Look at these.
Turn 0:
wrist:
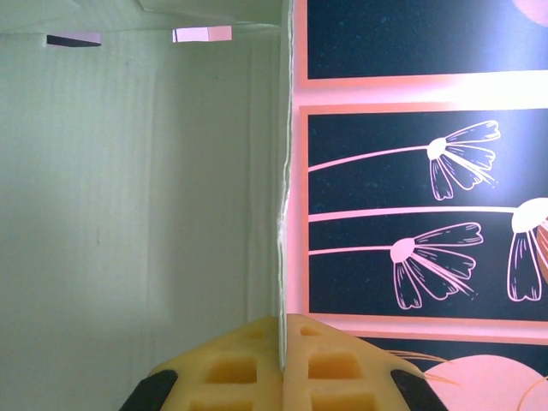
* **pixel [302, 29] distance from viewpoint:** 40.1 cm
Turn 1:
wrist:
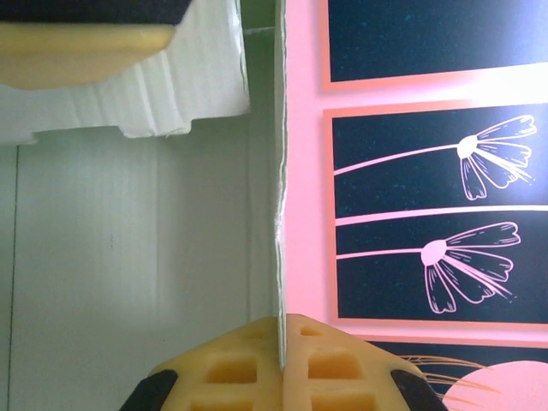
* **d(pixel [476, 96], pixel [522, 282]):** 27.0 cm
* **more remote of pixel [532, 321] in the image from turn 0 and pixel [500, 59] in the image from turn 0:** pixel [532, 321] in the image from turn 0
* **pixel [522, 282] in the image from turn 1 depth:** 46.9 cm
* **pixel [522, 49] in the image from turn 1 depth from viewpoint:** 37.6 cm
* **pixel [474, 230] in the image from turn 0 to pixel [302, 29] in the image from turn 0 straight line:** 35.2 cm
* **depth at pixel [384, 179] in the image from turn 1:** 45.0 cm
